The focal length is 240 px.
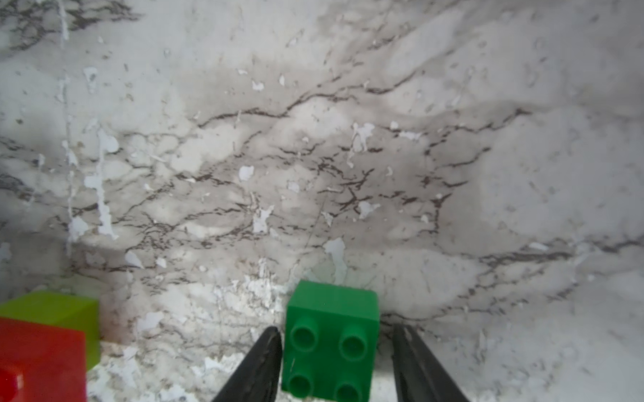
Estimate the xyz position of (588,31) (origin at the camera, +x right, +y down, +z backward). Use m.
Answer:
(0.089, -0.052, -0.077)

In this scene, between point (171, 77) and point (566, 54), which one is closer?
point (566, 54)

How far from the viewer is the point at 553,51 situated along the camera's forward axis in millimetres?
79

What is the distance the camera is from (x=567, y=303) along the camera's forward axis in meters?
0.086

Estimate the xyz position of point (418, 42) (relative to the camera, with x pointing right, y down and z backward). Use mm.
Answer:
(34, -52, -85)

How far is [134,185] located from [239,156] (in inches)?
1.93

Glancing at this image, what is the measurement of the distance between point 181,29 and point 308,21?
1.97 inches

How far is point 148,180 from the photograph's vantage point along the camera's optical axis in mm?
106

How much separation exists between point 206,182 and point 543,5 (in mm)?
135

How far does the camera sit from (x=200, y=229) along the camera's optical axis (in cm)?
10.4

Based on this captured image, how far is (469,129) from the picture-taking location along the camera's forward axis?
0.085m

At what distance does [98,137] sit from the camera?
0.107 m

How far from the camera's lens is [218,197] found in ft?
0.334

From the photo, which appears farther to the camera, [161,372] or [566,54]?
[161,372]

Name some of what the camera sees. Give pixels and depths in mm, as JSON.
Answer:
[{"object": "green brick", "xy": [332, 342], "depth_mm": 81}]

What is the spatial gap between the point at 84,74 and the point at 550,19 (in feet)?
0.582

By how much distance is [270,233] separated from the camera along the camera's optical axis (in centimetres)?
10.0
